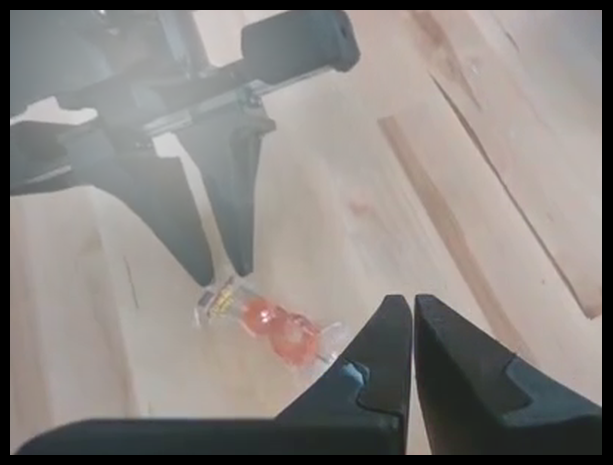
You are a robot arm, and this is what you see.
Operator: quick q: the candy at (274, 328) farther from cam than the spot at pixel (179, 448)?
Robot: yes
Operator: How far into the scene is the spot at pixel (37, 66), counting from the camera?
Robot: 174 mm
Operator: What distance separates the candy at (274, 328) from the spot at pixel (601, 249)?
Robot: 172 mm
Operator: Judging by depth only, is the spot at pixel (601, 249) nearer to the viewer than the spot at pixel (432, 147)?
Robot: yes
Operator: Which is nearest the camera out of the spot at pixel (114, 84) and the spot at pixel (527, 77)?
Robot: the spot at pixel (114, 84)
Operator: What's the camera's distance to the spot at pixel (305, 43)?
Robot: 196 mm
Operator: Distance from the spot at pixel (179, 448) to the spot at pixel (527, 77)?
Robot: 298 mm
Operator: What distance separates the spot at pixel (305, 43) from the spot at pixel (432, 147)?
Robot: 108 mm
